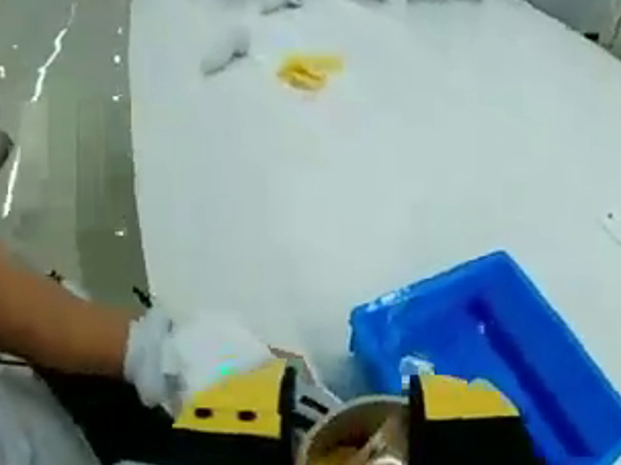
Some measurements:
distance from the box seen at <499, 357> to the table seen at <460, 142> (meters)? Approx. 0.350 m.
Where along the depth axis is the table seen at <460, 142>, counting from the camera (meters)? Approx. 0.614 m.
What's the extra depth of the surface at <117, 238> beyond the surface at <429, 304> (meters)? Approx. 1.130 m.
